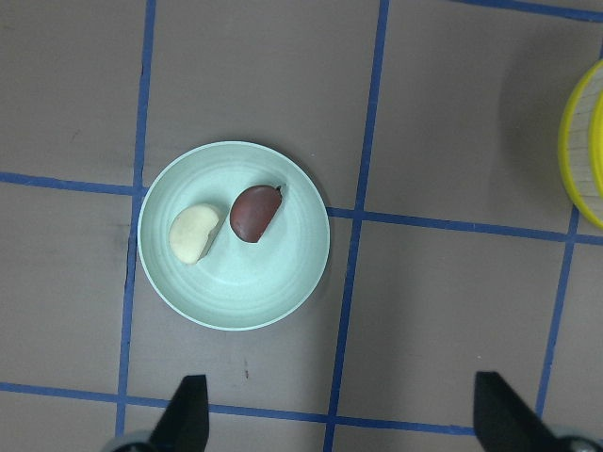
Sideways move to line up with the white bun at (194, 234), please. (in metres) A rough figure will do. 0.12m left
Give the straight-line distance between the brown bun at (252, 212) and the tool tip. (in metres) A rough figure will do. 0.29m
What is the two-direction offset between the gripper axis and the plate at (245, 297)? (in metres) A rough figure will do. 0.08m left, then 0.05m down
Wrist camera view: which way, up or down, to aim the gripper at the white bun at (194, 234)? up
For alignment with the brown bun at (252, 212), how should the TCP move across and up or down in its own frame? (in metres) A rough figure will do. 0.06m left, then 0.04m up
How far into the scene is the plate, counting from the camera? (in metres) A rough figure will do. 0.48m
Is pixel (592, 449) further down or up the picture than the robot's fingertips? down
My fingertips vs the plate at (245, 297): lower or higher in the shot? lower
